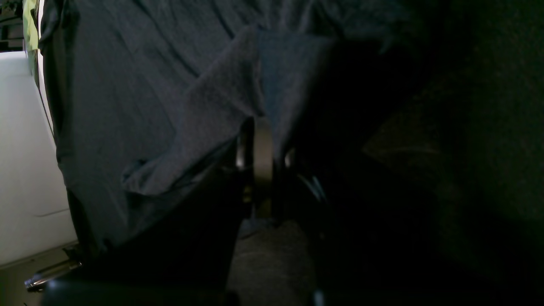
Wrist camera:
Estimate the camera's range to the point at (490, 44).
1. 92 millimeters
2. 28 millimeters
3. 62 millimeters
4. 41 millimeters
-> 1
